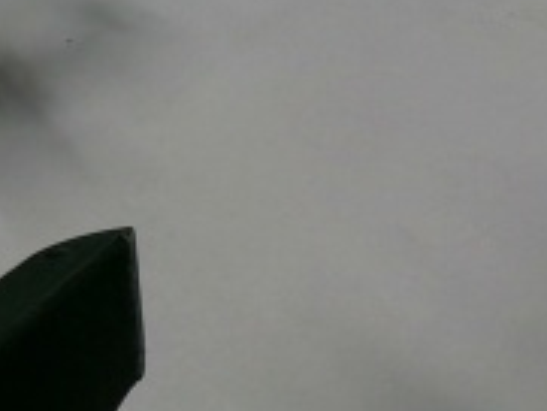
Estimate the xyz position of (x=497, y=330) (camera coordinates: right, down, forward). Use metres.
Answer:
(0.063, 0.036, 0.179)

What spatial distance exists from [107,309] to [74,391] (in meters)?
0.011

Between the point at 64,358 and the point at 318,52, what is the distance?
0.244 metres

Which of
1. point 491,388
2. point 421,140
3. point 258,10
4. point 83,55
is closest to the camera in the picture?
point 491,388

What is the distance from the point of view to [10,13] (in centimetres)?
47.9

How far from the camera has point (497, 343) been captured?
17.6 centimetres

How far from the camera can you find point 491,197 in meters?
0.209

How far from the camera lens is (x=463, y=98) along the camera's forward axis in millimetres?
243

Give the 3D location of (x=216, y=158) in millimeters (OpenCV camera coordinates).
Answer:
(-22, -20, 283)

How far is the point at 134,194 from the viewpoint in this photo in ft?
0.950

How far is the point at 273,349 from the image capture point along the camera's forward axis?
20.9 cm

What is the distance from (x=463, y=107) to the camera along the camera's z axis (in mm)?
240

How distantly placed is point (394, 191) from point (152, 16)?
223 millimetres

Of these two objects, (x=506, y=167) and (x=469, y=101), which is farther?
(x=469, y=101)

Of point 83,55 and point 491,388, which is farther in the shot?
point 83,55

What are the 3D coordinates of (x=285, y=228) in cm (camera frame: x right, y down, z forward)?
(0.5, 0.8, 24.0)

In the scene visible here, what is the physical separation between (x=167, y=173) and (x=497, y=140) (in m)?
0.139

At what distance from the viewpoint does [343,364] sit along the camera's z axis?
19.4cm

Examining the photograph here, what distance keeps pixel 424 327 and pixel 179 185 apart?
130 mm

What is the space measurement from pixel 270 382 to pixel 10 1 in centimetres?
39.5

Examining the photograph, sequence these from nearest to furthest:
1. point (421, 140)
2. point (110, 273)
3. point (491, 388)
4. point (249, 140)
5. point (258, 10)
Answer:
1. point (110, 273)
2. point (491, 388)
3. point (421, 140)
4. point (249, 140)
5. point (258, 10)

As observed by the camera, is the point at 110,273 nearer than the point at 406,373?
Yes

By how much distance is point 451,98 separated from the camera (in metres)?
0.246
